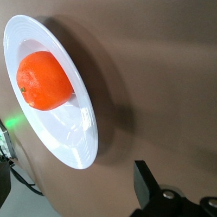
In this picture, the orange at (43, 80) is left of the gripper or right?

left

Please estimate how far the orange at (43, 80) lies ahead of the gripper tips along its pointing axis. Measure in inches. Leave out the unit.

3

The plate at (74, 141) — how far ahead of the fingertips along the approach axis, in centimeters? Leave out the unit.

12

